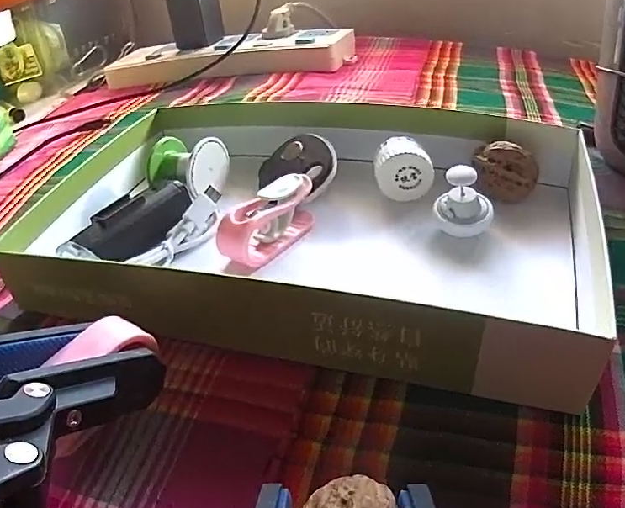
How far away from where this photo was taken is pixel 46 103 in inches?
21.67

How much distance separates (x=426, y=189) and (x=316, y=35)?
0.949 ft

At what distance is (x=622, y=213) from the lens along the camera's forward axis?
0.755 ft

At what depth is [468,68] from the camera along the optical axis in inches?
17.09

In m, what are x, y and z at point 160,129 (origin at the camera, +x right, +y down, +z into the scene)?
(-0.093, -0.080, 0.307)

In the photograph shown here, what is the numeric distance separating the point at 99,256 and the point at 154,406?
0.263 feet

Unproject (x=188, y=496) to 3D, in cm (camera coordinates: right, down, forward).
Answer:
(-3.7, 6.9, 13.5)

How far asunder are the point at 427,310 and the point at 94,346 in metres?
0.10

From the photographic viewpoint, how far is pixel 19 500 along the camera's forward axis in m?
0.08

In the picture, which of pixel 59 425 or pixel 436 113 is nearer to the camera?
pixel 59 425

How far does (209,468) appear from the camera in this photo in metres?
0.14

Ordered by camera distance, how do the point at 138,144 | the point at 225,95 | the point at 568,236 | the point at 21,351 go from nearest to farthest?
the point at 21,351, the point at 568,236, the point at 138,144, the point at 225,95

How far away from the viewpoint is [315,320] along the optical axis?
6.00 inches

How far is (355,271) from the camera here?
0.678 ft

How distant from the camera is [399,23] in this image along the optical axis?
0.58 meters

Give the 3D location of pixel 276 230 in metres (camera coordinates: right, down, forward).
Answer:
(-0.015, -0.010, 0.220)

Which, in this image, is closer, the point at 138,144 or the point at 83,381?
the point at 83,381

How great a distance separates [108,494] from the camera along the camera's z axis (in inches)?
5.42

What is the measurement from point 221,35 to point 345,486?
0.50 metres

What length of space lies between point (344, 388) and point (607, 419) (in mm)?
86

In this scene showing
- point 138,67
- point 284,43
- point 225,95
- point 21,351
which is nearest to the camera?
point 21,351

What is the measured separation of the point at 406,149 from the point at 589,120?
0.640 feet

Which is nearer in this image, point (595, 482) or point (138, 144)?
point (595, 482)
